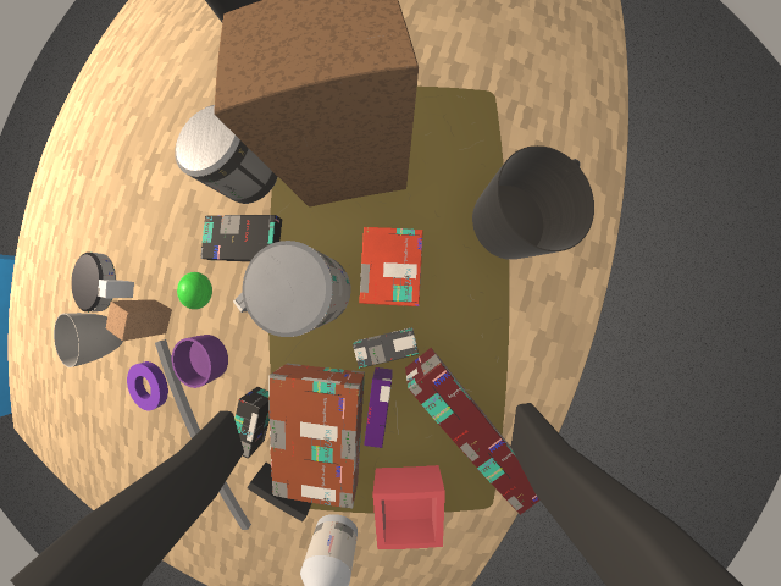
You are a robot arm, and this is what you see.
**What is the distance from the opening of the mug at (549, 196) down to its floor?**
Approximately 10.0 centimetres

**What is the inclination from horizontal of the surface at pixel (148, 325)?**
Approximately 90 deg

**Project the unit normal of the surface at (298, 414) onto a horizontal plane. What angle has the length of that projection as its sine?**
Approximately 0 deg

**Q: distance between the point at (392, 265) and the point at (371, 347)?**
Approximately 8.3 centimetres

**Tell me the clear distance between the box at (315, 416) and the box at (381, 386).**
Approximately 0.7 centimetres

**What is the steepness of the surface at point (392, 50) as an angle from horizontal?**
Approximately 0 deg

